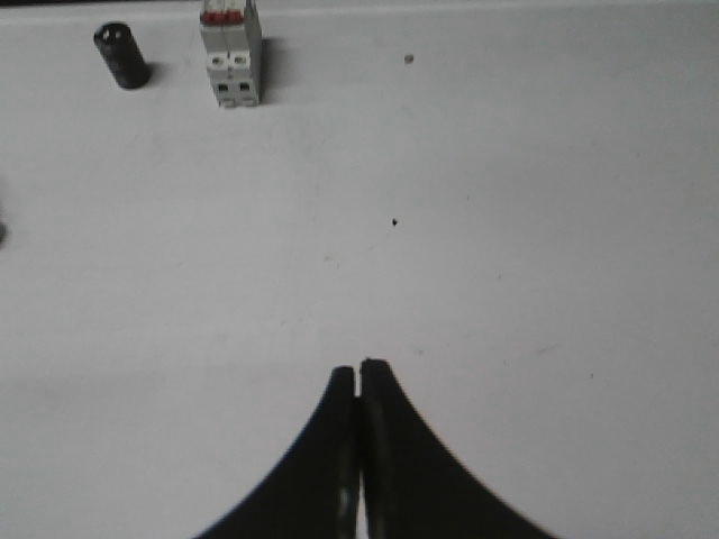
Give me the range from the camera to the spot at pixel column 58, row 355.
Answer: Approx. 378 mm
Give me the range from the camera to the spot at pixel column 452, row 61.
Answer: Approx. 500 mm
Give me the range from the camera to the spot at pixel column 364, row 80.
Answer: Approx. 491 mm
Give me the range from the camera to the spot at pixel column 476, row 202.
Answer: Approx. 428 mm
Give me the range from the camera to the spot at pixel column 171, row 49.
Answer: Approx. 513 mm
